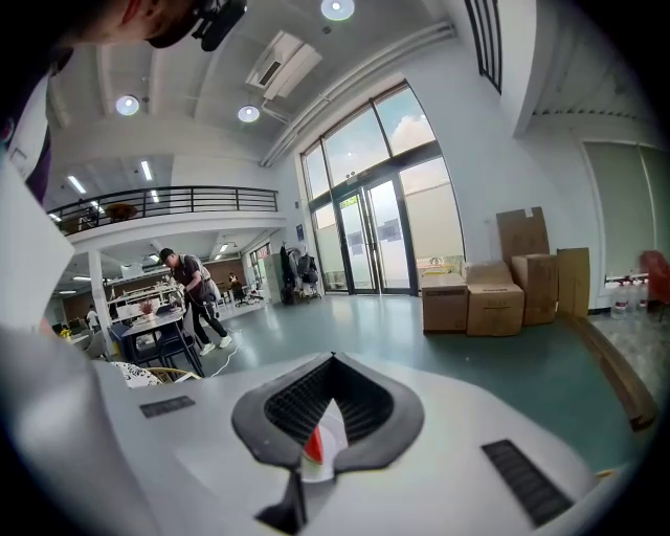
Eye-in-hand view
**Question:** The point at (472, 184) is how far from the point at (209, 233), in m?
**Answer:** About 6.111 m

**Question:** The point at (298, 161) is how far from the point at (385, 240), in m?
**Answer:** About 3.532 m

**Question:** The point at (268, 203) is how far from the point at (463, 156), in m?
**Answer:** About 5.016 m

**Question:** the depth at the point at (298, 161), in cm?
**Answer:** About 405.9 cm

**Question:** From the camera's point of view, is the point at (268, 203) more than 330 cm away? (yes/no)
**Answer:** Yes

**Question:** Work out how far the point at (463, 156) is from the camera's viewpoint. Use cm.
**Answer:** About 159.0 cm

